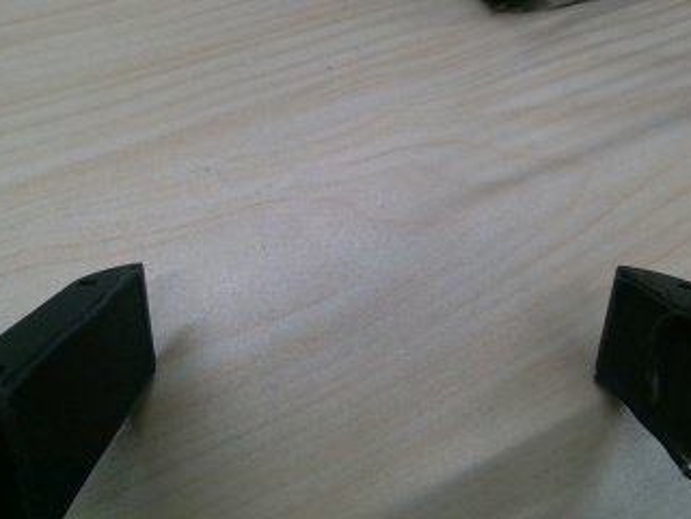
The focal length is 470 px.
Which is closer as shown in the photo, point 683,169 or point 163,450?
point 163,450

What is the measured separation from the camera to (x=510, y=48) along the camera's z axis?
0.145 metres

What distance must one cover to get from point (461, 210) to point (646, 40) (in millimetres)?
91

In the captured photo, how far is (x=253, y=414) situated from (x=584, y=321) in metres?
0.075

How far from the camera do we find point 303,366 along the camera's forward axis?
0.329ft

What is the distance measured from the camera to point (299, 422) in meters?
0.095

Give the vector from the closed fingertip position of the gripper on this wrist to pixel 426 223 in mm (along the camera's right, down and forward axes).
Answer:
(13, -16, 3)

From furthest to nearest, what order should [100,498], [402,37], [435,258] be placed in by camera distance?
1. [402,37]
2. [435,258]
3. [100,498]

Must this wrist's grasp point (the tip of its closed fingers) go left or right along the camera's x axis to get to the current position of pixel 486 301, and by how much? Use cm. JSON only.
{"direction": "right", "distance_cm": 2.6}

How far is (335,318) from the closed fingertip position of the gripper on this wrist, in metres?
0.013

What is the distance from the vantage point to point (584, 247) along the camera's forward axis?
114mm

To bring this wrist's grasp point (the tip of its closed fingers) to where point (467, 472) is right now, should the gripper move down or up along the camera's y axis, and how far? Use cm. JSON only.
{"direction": "down", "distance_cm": 3.4}

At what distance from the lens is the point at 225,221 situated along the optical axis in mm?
116

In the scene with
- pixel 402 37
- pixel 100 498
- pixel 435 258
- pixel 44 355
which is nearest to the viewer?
pixel 44 355

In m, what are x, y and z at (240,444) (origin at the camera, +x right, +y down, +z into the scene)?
(-0.021, 0.037, 0.093)

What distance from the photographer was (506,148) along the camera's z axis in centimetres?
12.7

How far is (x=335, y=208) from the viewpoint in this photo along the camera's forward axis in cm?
11.8

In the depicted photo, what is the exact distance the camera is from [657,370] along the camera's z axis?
7.1cm

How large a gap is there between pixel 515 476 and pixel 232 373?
0.198ft

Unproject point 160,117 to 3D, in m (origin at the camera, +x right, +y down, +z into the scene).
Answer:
(-0.052, -0.040, 0.131)

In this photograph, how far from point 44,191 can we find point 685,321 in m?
0.139

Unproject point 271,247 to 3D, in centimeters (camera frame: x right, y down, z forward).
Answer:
(-1.8, -0.3, 11.3)

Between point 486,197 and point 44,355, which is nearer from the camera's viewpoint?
point 44,355

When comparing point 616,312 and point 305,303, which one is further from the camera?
point 305,303

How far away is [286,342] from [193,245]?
3.4 centimetres

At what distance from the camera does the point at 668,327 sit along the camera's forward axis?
0.225 feet
